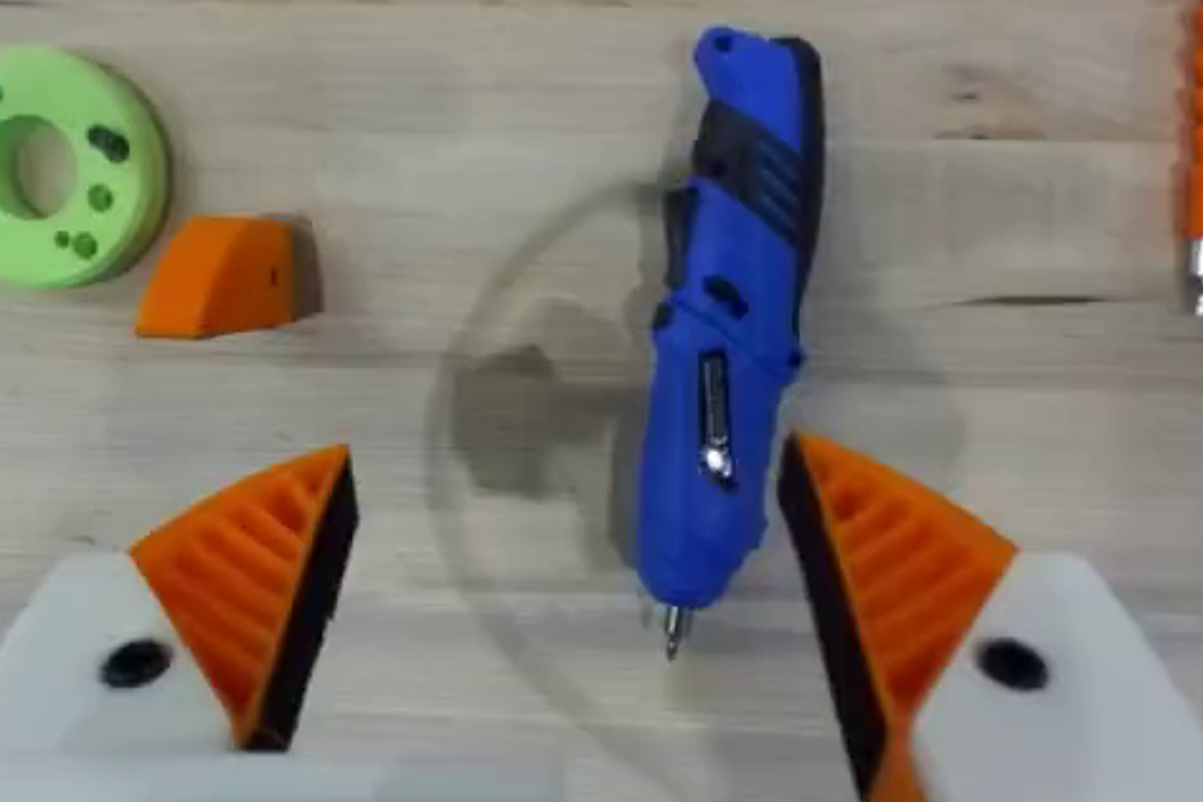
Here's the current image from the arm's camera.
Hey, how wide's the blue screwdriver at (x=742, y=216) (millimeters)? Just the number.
53
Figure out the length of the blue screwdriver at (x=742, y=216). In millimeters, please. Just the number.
200
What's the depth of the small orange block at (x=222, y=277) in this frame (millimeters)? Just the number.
296
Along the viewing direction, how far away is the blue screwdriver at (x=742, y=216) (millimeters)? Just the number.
316
